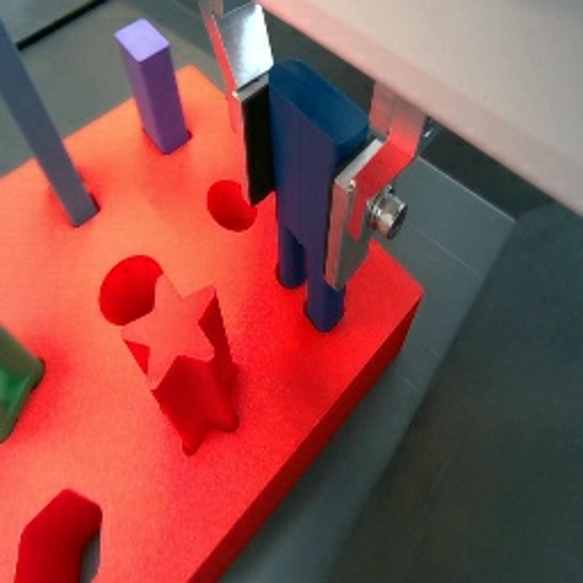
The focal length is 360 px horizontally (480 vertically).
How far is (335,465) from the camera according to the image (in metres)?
0.202

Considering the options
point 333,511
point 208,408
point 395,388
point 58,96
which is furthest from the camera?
point 58,96

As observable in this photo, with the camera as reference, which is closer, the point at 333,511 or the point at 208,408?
the point at 208,408

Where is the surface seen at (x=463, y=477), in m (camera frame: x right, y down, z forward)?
(0.082, 0.064, 0.161)

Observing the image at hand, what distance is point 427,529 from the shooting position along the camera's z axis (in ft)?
0.514

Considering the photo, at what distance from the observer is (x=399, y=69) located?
0.072 m

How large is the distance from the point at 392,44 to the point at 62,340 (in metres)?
0.186

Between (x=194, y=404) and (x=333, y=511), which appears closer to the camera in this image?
(x=194, y=404)

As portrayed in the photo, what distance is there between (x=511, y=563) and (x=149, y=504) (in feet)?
0.461

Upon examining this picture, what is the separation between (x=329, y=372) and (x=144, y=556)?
9.8cm

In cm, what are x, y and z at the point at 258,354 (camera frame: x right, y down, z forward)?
(-1.3, 2.3, 17.7)

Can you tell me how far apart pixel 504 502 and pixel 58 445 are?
0.632 feet

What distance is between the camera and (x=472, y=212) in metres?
0.280

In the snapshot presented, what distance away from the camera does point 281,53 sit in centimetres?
35.9

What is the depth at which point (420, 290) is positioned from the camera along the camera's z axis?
19.1cm

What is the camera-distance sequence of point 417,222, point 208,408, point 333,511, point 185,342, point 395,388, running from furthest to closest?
1. point 417,222
2. point 395,388
3. point 333,511
4. point 208,408
5. point 185,342

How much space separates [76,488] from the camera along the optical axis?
15.2cm

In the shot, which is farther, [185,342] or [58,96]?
[58,96]

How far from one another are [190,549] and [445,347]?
0.580 feet

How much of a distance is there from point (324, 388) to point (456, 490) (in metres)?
0.068

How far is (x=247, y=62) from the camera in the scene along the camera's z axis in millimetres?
129

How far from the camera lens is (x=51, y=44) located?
1.313 feet

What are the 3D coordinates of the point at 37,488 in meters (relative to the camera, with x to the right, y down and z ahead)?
(-0.107, 0.064, 0.153)
